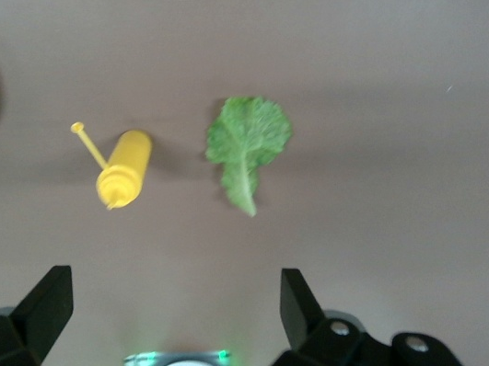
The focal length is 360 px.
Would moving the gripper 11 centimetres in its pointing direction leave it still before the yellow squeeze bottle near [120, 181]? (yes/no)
Yes
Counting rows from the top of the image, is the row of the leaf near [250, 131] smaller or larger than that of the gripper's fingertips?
Smaller
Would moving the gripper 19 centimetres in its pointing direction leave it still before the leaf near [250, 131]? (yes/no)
Yes
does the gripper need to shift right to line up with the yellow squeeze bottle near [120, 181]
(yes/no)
No
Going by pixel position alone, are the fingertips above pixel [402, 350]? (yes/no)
Yes
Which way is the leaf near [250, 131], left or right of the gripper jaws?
Right
